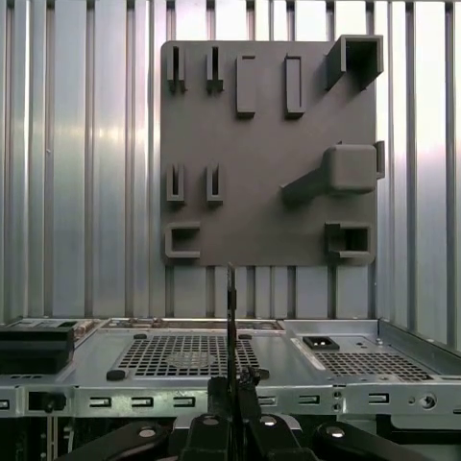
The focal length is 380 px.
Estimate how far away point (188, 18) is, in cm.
37.2
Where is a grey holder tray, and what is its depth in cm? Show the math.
Position in the image: (272, 157)
Edges: (271, 42), (273, 264)
Span in pixels = √((273 − 271)² + (264 − 42)²) = 222 px
Real span ≈ 21.5 cm
Depth = focal length × real span ÷ span in pixels = 380 × 21.5 ÷ 222 = 36.8 cm
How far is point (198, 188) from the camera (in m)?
0.364
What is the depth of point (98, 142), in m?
0.370
